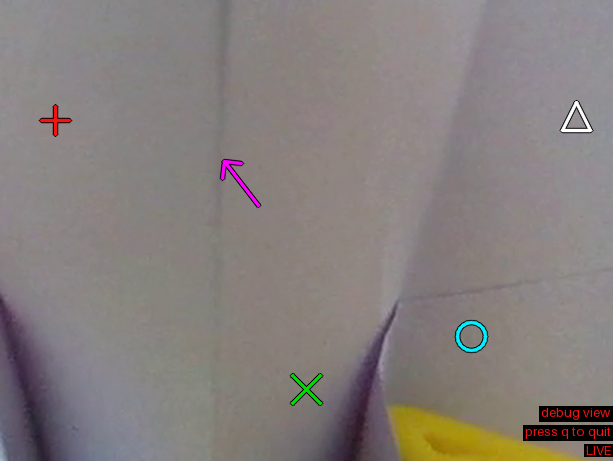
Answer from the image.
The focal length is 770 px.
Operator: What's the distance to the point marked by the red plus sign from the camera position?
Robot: 6.8 centimeters
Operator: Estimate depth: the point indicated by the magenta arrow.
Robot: 6.8 centimeters
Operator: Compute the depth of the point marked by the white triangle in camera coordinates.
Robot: 8.4 centimeters
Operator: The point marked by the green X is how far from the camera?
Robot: 8.5 centimeters
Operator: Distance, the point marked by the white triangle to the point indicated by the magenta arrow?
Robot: 3.9 centimeters
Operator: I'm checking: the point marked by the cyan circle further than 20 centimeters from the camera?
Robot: No
